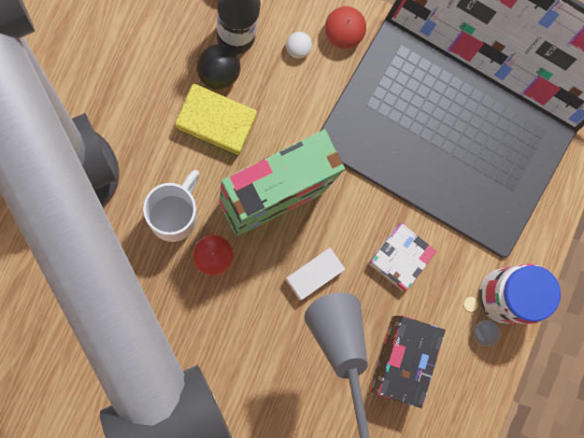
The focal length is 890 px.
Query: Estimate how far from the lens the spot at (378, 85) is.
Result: Along the camera's viewing axis, the spot at (378, 85) is 4.5 feet out.
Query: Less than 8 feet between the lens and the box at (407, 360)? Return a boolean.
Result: True
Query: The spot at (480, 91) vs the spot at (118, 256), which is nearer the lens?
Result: For the spot at (480, 91) versus the spot at (118, 256), closer to the camera is the spot at (118, 256).
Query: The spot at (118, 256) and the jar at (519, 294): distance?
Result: The direct distance between the spot at (118, 256) and the jar at (519, 294) works out to 2.0 feet.
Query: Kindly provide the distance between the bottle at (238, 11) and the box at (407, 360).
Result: The actual distance between the bottle at (238, 11) and the box at (407, 360) is close to 1.8 feet.
